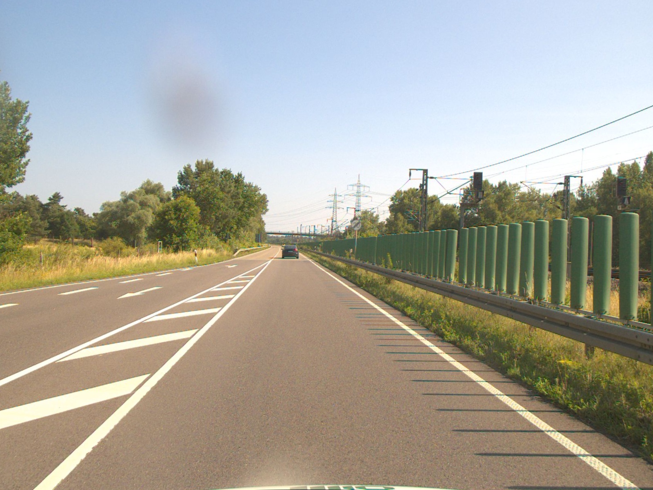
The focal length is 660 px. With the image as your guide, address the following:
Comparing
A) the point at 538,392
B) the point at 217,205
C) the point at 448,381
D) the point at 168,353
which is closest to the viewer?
the point at 538,392

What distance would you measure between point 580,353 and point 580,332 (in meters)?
0.60

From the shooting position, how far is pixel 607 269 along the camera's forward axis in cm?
860

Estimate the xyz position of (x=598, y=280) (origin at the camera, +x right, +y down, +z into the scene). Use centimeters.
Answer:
(344, 43, 844)

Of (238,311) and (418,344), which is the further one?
(238,311)

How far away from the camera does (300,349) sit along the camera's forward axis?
9474mm

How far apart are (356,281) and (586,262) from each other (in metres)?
18.1

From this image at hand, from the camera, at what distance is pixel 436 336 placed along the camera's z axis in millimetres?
10993

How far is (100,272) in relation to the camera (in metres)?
29.5

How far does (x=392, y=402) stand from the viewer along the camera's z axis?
6.52m

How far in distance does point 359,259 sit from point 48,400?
30.2 metres

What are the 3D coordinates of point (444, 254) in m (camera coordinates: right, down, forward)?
(3.03, 0.23, 17.02)

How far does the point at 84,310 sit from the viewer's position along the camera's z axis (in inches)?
579

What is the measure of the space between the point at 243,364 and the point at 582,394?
397cm

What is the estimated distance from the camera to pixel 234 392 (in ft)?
22.0

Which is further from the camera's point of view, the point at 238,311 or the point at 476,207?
the point at 476,207

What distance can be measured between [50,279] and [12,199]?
19.7 feet

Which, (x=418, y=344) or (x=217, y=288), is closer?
(x=418, y=344)

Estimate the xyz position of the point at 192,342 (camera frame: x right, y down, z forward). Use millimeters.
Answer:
(-2080, 1441, 10166)

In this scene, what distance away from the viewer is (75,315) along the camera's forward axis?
13.7 meters

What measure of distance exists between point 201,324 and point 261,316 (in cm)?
173

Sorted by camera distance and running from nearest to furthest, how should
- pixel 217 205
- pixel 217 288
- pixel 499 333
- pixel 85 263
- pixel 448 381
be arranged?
pixel 448 381 < pixel 499 333 < pixel 217 288 < pixel 85 263 < pixel 217 205

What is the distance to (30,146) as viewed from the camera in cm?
2599
